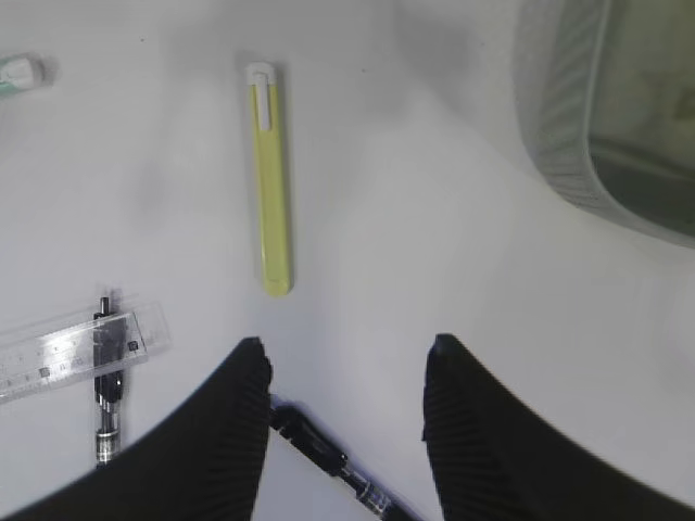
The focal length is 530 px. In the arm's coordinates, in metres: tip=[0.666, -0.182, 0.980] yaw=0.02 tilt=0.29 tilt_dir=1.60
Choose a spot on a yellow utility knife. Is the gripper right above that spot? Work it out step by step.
Yellow utility knife: at (262, 78)
Going straight down, the gripper lands at: (339, 240)
Gap right in the image ≈ -0.041 m
Gap up in the image ≈ 0.088 m
Image right, in the arm's axes = (cos(yaw), sin(yaw)) = (cos(0.02), sin(0.02)) = (1.000, 0.020)
Image up, in the arm's axes = (-sin(yaw), cos(yaw)) = (-0.020, 1.000)
Move = gap right × image right + gap up × image up = -0.041 × (1.000, 0.020) + 0.088 × (-0.020, 1.000) = (-0.043, 0.087) m
Goal = tip + move = (0.666, -0.182) + (-0.043, 0.087) = (0.623, -0.095) m
Length of the move = √((-0.043)² + 0.087²) = 0.097 m
Lined up (within 0.02 m)? 0.097 ≥ 0.02, so no
